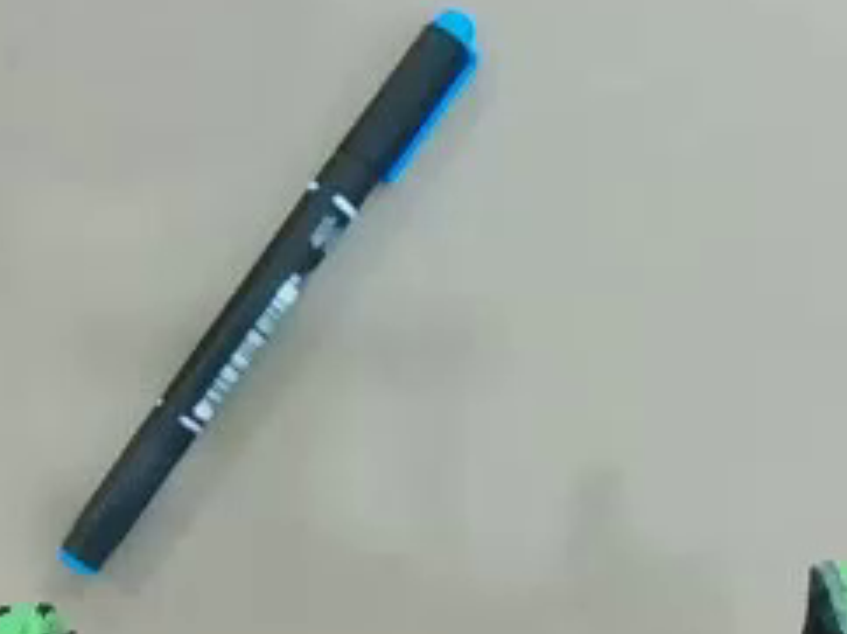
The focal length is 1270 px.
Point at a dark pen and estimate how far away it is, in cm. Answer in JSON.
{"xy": [432, 75], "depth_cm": 24.6}
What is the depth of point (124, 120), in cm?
24.5
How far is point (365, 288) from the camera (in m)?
0.249
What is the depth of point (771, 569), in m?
0.256
